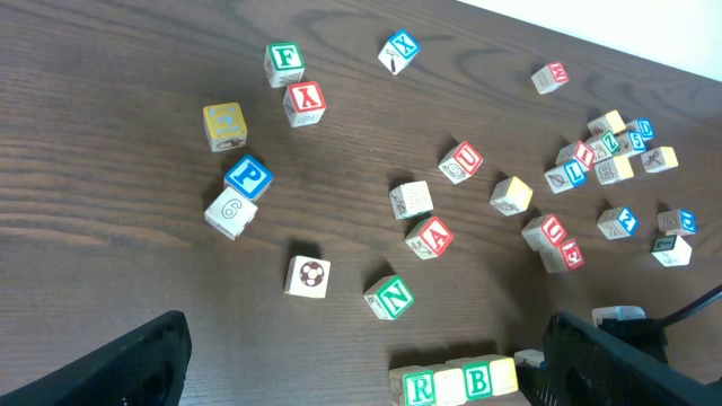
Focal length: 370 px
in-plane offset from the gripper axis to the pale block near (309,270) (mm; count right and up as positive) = [-45, -111]
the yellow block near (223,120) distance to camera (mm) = 311
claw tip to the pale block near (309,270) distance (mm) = 215
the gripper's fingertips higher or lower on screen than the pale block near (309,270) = lower
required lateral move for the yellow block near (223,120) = left
